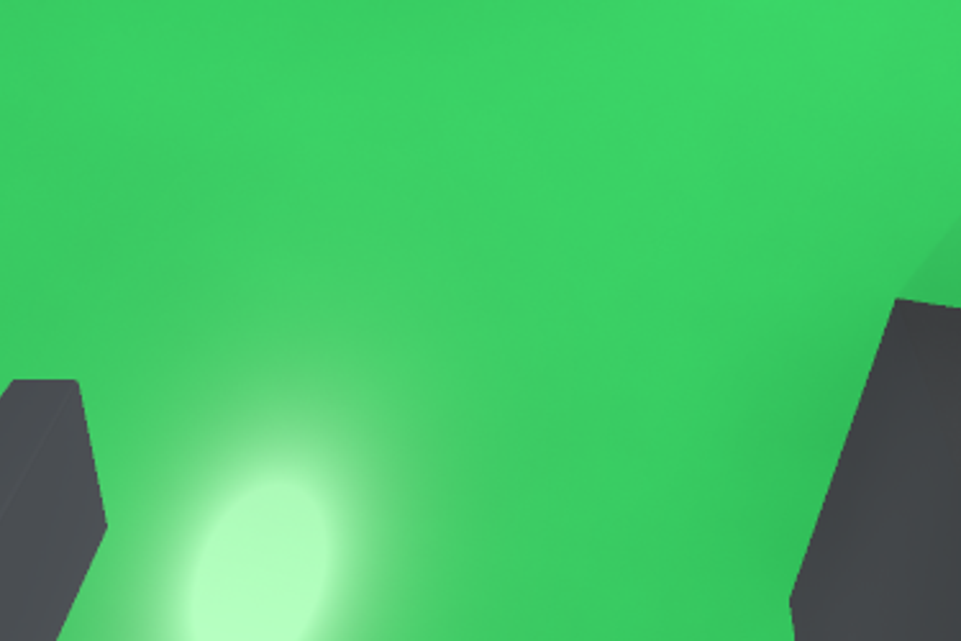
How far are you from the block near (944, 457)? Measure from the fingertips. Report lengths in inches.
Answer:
Around 3.0 in, I'd say.
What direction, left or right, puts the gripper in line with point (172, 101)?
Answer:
Going by the photo, left.
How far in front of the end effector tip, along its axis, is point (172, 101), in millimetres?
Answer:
Something like 81 mm.
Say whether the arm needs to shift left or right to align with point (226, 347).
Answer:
I'd say left.
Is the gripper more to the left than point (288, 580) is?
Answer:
no
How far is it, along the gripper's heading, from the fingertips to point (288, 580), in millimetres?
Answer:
Around 83 mm to go.
